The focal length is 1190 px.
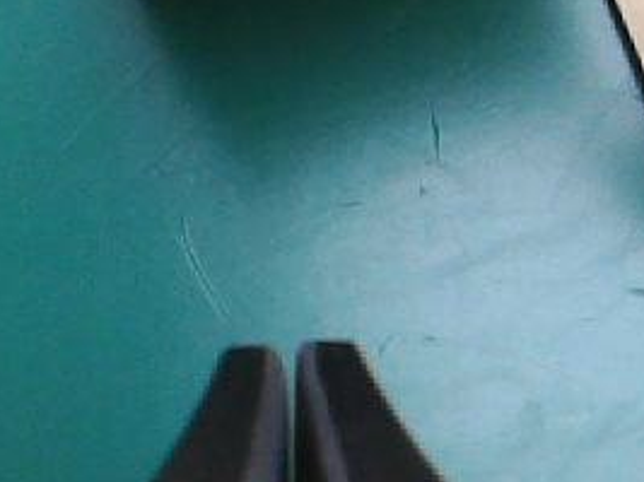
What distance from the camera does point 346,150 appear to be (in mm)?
238

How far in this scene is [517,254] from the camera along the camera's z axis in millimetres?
231

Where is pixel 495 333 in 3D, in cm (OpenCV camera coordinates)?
(3.2, 1.7, 22.8)

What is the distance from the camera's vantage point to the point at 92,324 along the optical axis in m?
0.23

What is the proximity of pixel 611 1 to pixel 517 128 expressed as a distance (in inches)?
1.35

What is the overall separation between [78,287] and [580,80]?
4.24 inches

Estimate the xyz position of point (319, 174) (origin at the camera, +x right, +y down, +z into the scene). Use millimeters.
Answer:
(0, -13, 237)

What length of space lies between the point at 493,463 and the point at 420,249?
0.04 m

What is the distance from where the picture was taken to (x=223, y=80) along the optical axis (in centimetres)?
24.3

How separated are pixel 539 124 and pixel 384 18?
1.52 inches

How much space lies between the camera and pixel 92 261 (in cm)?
23.5

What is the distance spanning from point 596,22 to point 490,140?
0.03m

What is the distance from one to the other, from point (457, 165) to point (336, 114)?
26 mm

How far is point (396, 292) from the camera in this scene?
0.23m

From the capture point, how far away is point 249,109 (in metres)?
0.24

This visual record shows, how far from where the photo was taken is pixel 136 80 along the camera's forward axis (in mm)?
244

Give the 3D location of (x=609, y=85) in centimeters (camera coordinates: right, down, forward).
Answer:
(5.7, -3.1, 23.8)

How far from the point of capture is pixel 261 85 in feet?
0.80
